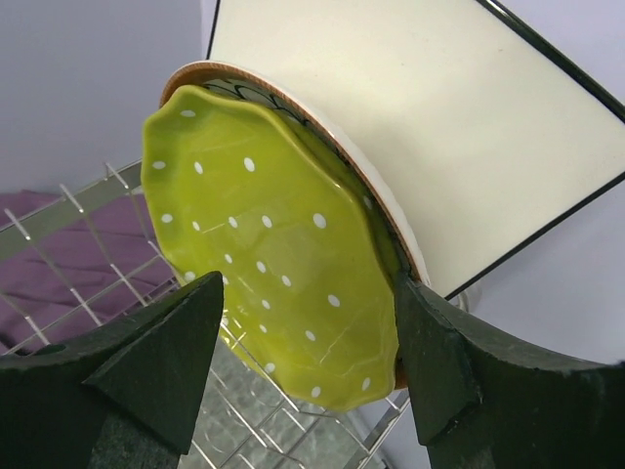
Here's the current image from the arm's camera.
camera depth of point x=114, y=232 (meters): 0.585
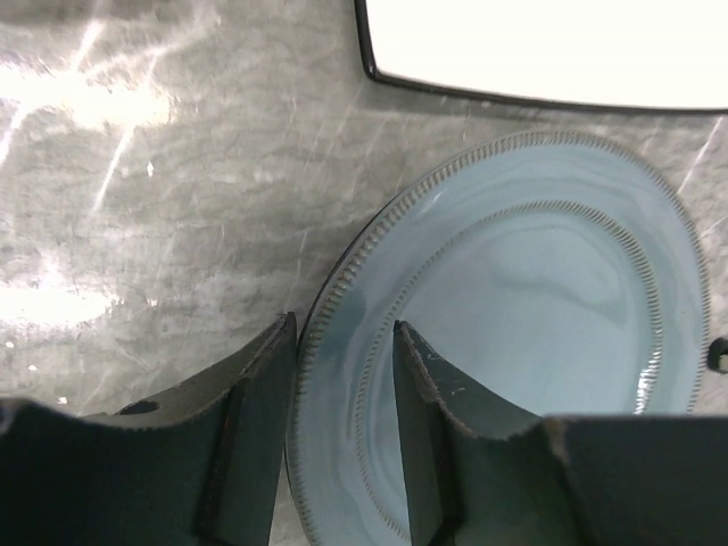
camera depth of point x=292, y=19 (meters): 0.163
